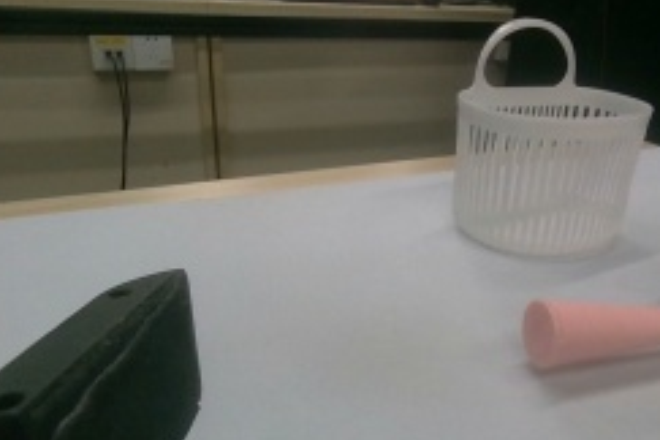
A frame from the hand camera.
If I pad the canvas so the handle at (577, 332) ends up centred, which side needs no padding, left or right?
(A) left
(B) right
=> (A)
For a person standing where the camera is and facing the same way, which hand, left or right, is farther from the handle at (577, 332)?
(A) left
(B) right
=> (A)
